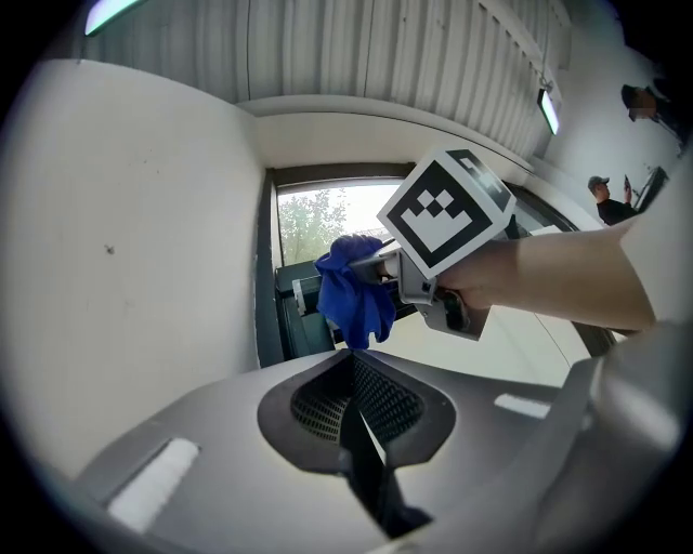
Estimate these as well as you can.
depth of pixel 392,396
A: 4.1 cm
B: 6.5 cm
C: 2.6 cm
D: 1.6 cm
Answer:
B
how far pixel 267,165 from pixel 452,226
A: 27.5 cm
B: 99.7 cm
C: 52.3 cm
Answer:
B
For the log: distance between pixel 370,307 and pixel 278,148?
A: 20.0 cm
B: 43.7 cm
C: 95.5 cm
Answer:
C
